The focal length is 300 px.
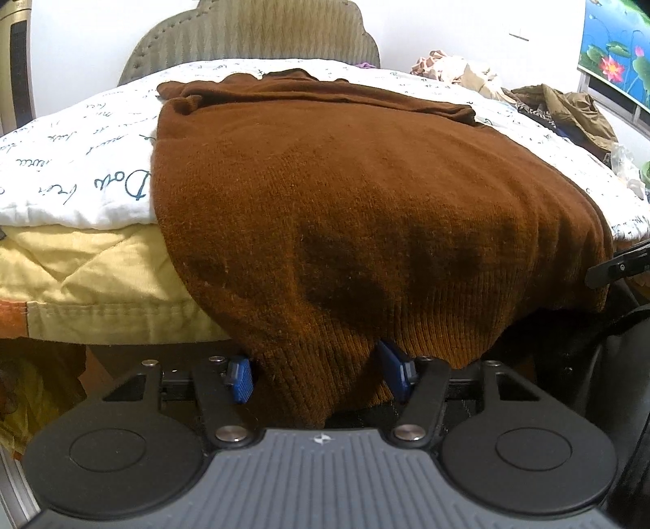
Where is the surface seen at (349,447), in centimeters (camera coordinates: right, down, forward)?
(0.6, 3.7, 5.5)

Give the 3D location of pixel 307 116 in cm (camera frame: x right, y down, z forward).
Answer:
(-1.1, -12.2, 22.0)

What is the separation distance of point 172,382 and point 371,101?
14.52 inches

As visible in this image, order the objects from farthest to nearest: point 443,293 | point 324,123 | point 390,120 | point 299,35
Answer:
1. point 299,35
2. point 390,120
3. point 324,123
4. point 443,293

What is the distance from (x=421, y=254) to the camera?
0.139 metres

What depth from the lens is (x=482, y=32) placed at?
5.102ft

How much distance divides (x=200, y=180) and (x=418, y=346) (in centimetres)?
13.5

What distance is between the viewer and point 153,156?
0.455 ft

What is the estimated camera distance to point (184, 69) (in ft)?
1.781

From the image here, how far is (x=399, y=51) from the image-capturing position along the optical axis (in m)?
2.027

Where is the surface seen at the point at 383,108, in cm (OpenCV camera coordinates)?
(7.3, -19.3, 32.0)

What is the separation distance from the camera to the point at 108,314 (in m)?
0.119

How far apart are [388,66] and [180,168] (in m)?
2.752

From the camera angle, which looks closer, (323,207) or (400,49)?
(323,207)

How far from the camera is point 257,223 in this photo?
0.394 feet

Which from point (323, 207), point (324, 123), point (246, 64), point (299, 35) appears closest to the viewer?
point (323, 207)

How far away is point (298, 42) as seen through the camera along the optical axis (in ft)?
4.745

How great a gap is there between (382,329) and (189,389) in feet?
0.304

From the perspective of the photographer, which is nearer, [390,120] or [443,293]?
[443,293]

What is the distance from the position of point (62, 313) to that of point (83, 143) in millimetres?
144

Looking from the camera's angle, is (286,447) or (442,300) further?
(442,300)

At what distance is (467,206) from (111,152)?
209mm

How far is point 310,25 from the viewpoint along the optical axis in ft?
4.666
